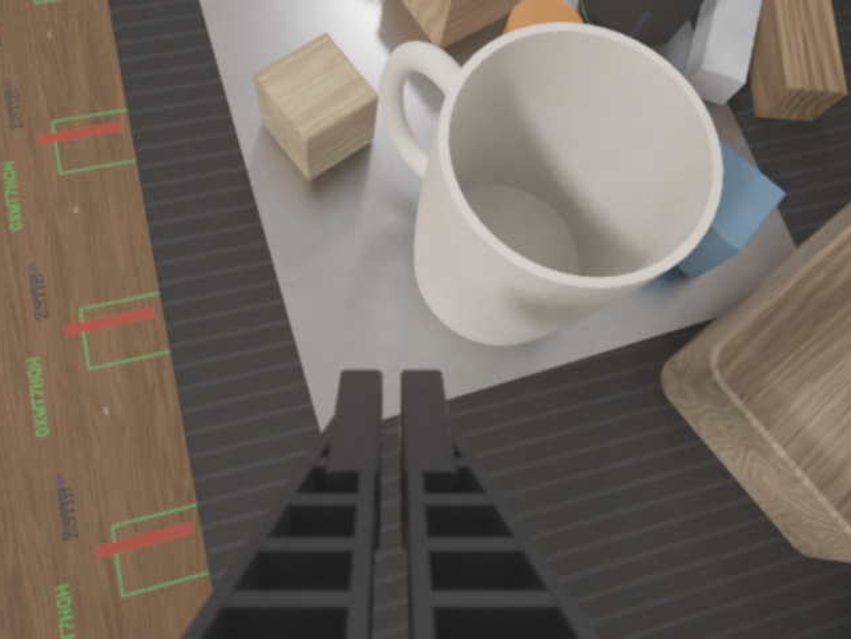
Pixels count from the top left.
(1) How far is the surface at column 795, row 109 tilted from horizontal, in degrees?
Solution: about 90 degrees
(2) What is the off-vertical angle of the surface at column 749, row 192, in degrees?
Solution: about 90 degrees
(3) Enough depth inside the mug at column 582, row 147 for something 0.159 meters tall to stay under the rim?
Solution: no
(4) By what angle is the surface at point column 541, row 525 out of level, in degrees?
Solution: about 0 degrees
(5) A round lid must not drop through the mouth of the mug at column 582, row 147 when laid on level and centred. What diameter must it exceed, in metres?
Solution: about 0.085 meters
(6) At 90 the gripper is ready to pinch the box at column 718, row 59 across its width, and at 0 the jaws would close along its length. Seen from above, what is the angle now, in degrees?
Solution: about 72 degrees
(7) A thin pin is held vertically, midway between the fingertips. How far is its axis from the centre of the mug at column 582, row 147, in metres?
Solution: about 0.107 meters
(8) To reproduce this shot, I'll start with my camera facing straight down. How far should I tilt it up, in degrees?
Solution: about 17 degrees
